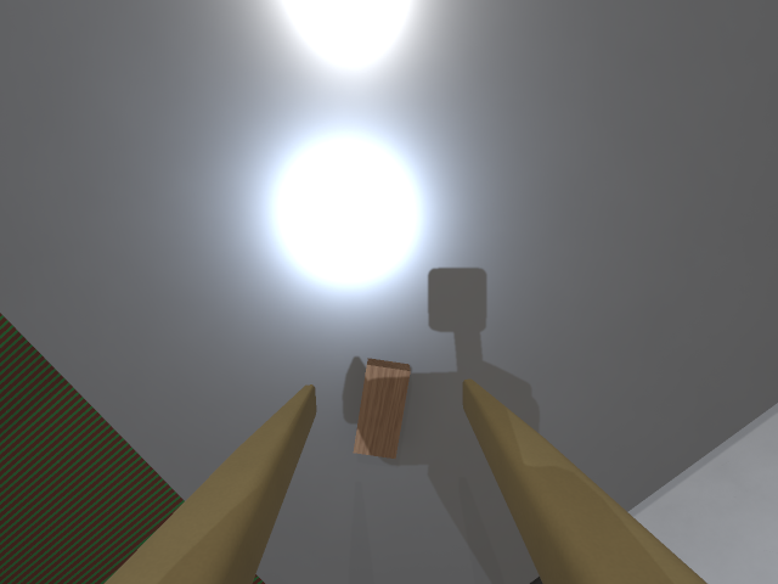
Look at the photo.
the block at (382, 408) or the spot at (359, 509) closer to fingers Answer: The nearer one: the block at (382, 408).
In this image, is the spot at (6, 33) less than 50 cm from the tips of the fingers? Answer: yes
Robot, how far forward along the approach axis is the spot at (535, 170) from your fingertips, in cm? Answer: Roughly 11.4 cm.
